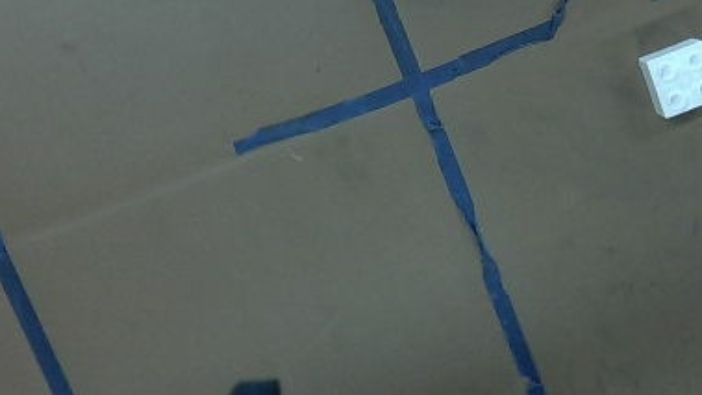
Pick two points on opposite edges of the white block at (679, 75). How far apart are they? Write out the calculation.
Actual size ≈ 3.5 cm
Opposite edges: (669, 46), (692, 109)
Apparent size = √((692 − 669)² + (109 − 46)²) = 67 px
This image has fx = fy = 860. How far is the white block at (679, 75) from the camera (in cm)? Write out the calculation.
Distance from the camera = focal length × actual size / apparent size = 860 × 3.5 / 67 = 44.9 cm
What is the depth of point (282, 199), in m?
0.460
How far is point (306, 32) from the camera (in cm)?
45.1
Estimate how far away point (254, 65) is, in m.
0.451
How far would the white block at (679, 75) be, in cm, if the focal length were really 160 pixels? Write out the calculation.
Distance from the camera = focal length × actual size / apparent size = 160 × 3.5 / 67 = 8.4 cm
